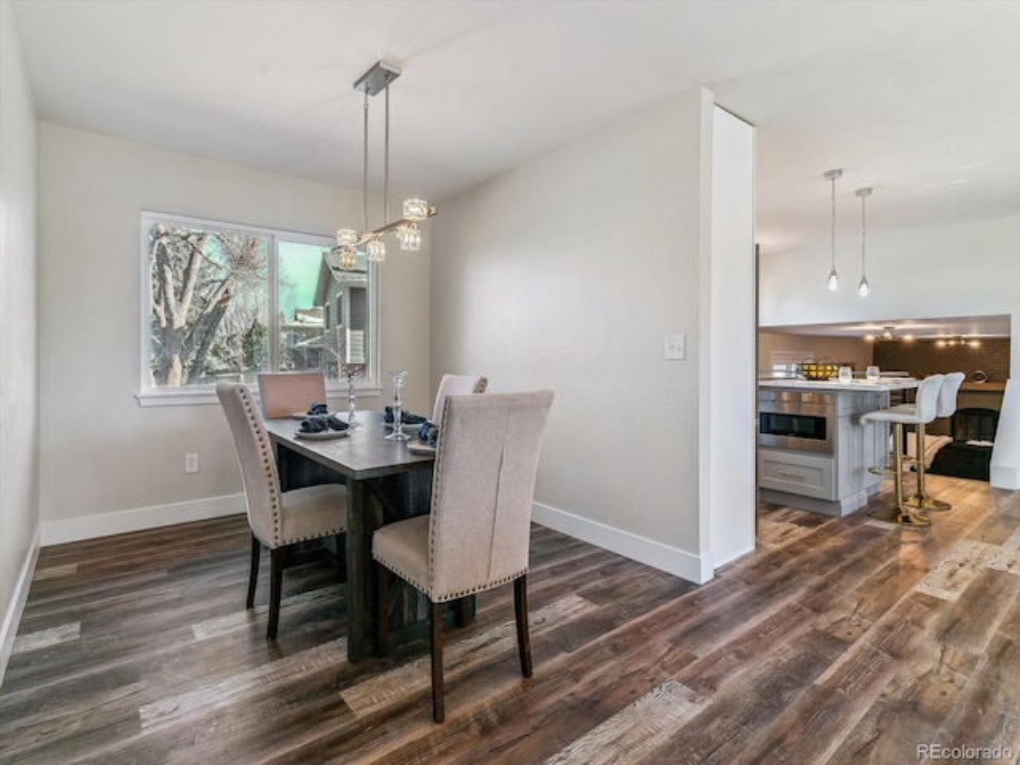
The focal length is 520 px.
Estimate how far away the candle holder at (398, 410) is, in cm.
236.9
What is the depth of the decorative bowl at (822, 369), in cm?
442.2
